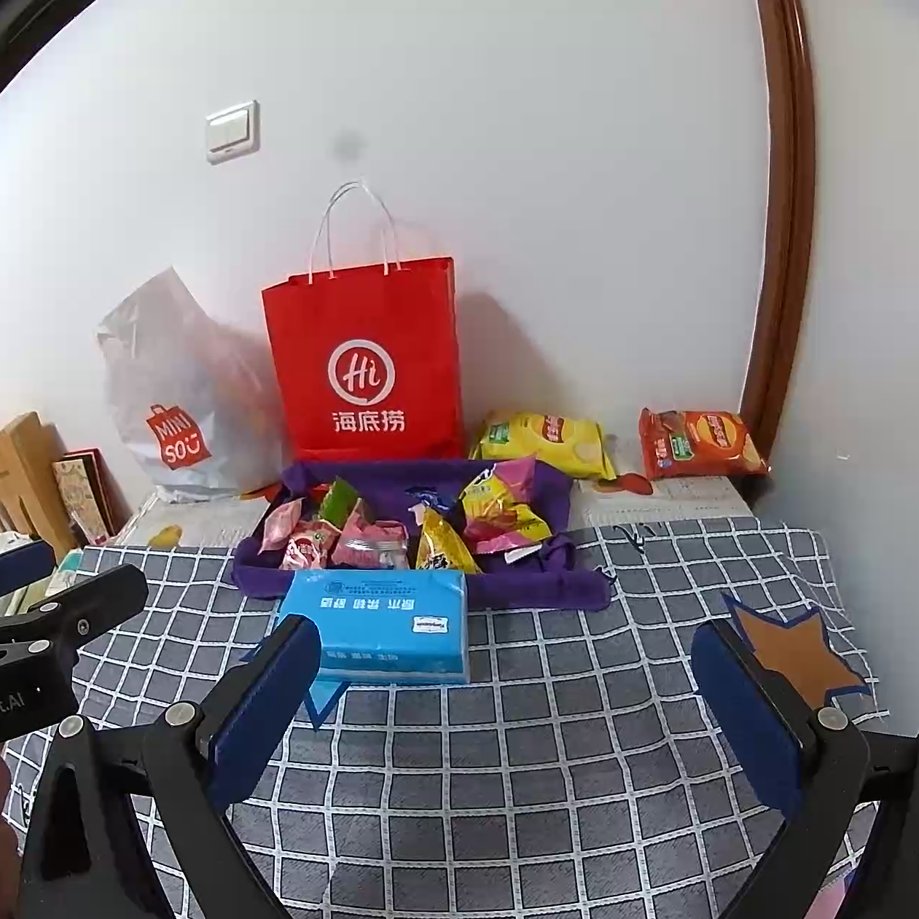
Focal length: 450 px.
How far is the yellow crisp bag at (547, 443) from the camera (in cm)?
59.2
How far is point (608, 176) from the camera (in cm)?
47.4
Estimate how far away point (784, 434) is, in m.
0.603
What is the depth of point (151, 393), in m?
0.420
